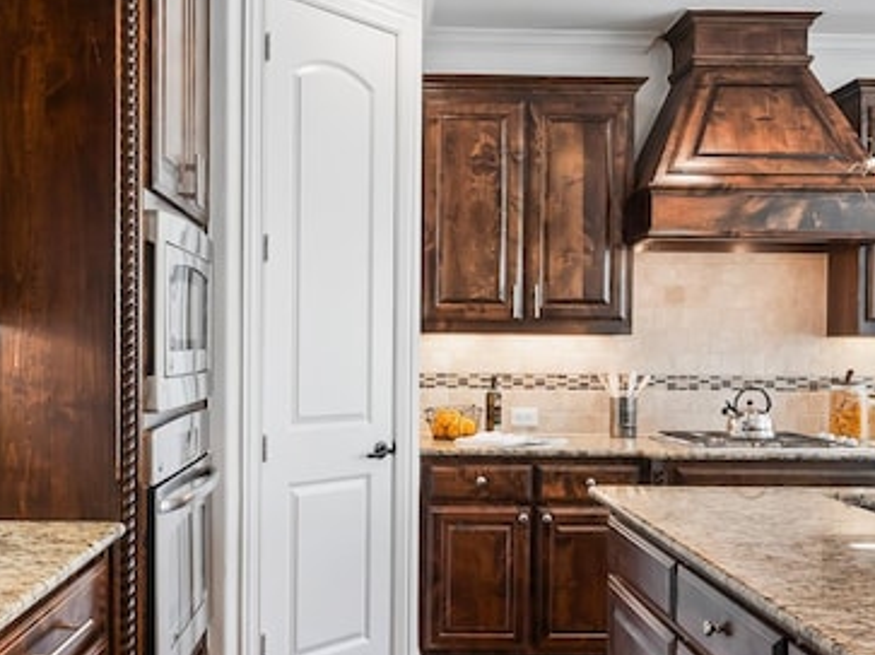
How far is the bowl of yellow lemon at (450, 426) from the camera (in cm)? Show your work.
Edges: (428, 422), (479, 425)
Physical size ≈ 21.7 cm
Apparent size = √((479 − 428)² + (425 − 422)²) = 51 px
Focal length ≈ 1010 px
Depth = focal length × physical size / apparent size = 1010 × 21.7 / 51 = 429.7 cm
